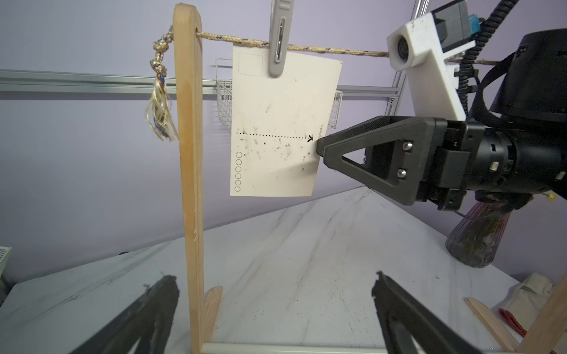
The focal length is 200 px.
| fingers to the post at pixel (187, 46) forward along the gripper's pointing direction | 10.5 centimetres |
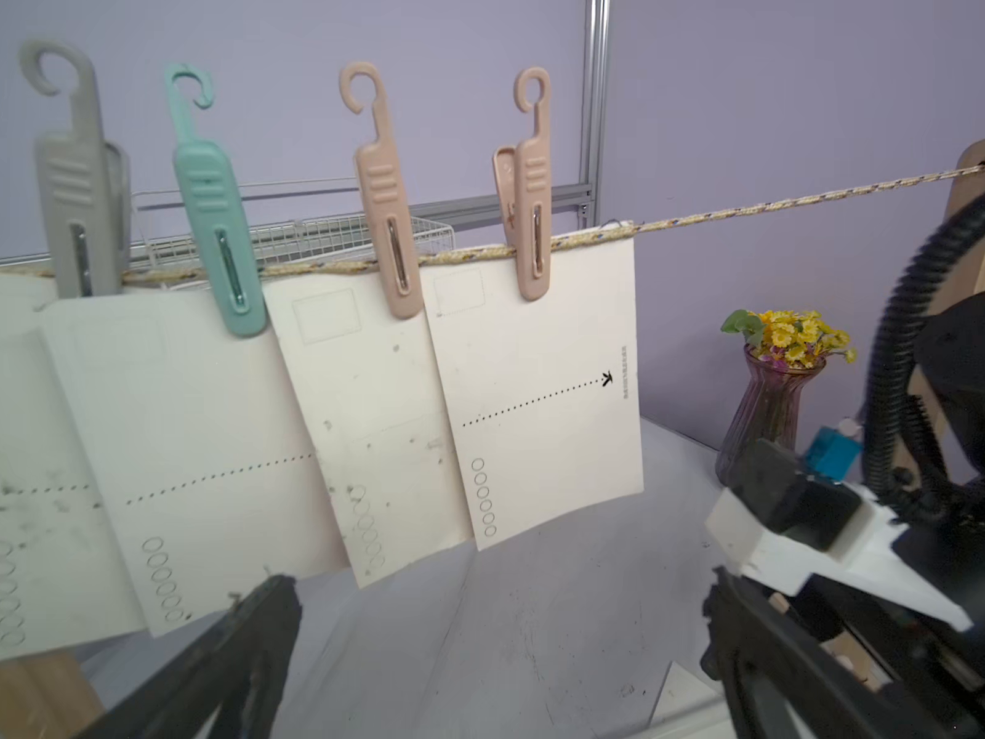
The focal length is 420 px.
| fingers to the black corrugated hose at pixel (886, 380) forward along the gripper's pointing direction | 7.0 centimetres |
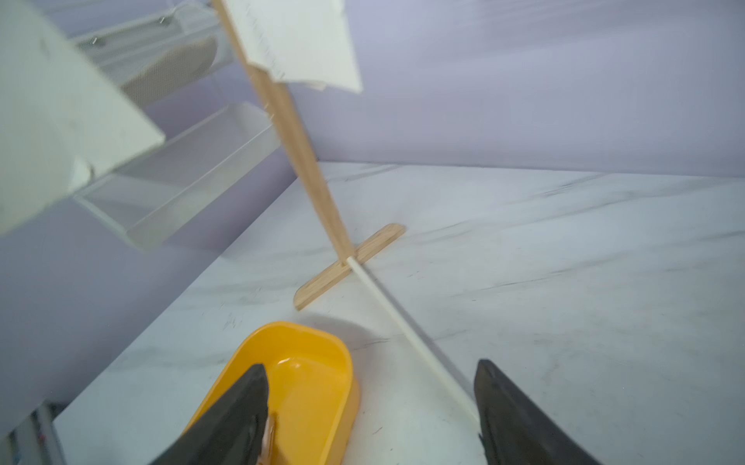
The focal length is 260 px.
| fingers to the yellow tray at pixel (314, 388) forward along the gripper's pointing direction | 14.5 centimetres |
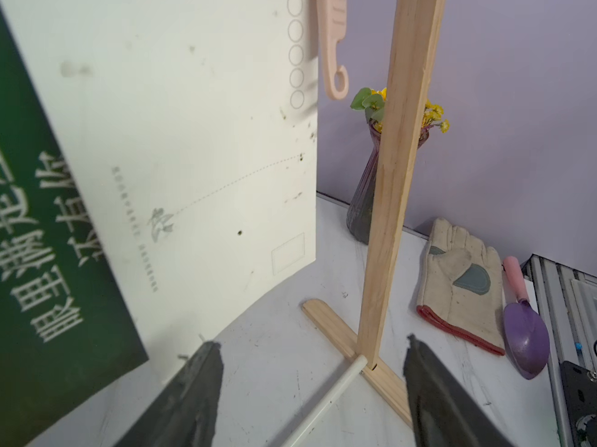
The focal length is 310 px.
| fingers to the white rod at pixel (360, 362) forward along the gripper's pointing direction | 19.3 centimetres |
